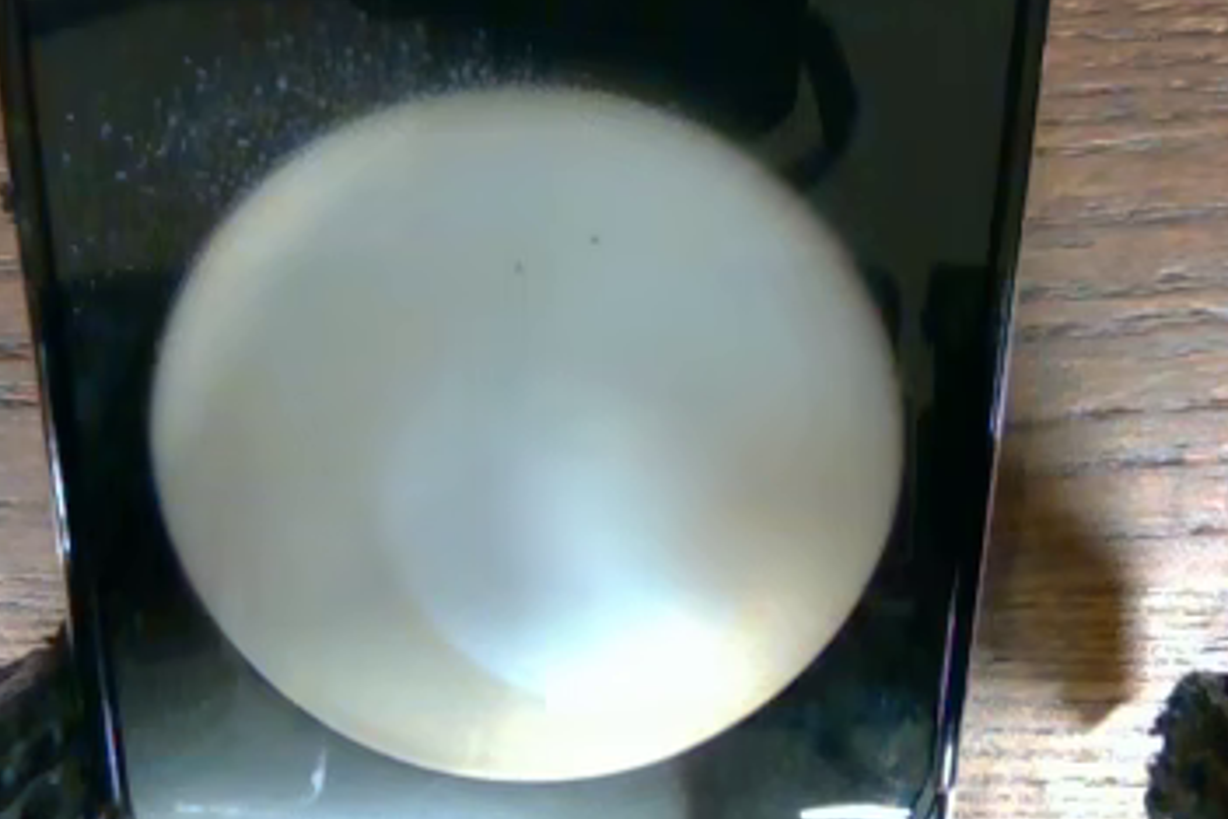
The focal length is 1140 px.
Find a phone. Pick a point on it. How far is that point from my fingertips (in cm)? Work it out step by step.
Where the fingertips would meet: pixel (648, 726), depth ~ 9.5 cm
Phone: pixel (523, 397), depth ~ 8.3 cm
Forward = object depth - fingertip depth = 8.3 - 9.5 = -1.2 cm
Right of the fingertips ~ -0.9 cm
Down from the fingertips ~ -2.8 cm
Straight-line distance = sqrt(forward**2 + right**2 + down**2) = sqrt((-1.2)**2 + (-0.9)**2 + (-2.8)**2) = 3.2 cm
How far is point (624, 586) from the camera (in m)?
0.09
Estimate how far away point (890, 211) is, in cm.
8.3
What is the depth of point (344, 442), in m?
0.08
